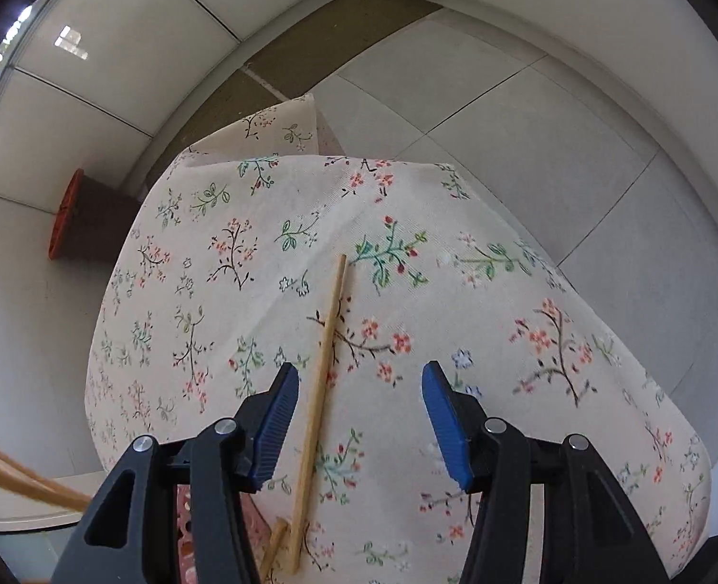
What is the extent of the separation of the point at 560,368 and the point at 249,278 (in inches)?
7.48

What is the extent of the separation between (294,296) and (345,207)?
60 mm

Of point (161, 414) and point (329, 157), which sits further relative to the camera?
point (161, 414)

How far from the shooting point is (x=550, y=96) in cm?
35.0

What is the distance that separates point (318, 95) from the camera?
1.723 ft

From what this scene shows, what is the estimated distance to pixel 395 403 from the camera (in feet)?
0.46

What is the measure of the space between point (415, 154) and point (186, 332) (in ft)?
1.35

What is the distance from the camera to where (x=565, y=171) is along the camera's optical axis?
0.34 metres

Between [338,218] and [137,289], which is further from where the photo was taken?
[137,289]

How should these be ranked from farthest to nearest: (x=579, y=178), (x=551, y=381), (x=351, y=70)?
(x=351, y=70)
(x=579, y=178)
(x=551, y=381)

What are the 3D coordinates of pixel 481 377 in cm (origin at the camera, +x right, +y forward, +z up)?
(5.8, 12.7, -4.1)

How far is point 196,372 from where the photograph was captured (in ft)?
0.65

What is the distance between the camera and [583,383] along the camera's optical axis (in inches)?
4.21

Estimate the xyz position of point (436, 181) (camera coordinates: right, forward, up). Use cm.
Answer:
(4.2, 14.8, 6.0)

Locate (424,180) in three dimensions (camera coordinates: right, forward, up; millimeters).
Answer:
(36, 150, 61)

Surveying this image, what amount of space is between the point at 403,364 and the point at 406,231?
6.8 centimetres

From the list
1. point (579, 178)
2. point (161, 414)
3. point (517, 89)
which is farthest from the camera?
point (517, 89)

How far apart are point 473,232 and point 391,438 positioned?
0.11 m

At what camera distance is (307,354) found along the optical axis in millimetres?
163

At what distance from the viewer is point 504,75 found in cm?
38.4

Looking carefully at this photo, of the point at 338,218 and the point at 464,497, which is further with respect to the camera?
the point at 338,218

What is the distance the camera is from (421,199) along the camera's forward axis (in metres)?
0.15

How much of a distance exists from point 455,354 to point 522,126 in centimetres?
44.0
